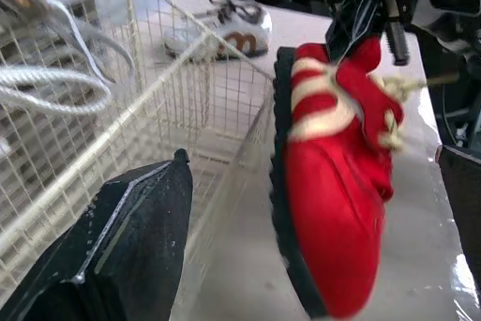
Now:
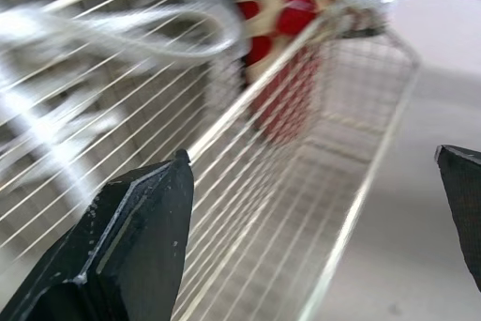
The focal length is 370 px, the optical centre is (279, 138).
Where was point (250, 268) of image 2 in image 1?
hidden
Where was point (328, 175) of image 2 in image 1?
[213, 181]
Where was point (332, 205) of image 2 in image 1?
[216, 206]
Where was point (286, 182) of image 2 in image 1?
hidden
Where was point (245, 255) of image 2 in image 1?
hidden
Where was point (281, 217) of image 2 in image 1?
hidden
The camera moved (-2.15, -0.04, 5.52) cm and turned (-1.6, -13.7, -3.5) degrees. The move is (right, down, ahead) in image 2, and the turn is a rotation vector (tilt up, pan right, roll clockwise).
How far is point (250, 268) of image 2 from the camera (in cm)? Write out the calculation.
Match in image 1: hidden, so can't triangulate
Depth: about 25.3 cm
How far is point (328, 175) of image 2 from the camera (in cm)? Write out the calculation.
Match in image 1: (213, 181)
Lens distortion: small
With the camera's turn undone = (213, 181) rotated by (1.6, 13.7, 3.5) degrees = (300, 169)
Parallax in x = 300 - 328 = -28 px
Pixels from centre = 300 - 279 = 21 px
Depth = (focal length * move right - pixels from centre * move ahead) / parallax = (370 * (-2.15) - 21 * 5.52) / (-28) = (-795.5 - 115.92) / (-28) = -911.42 / (-28) = 32.6 cm
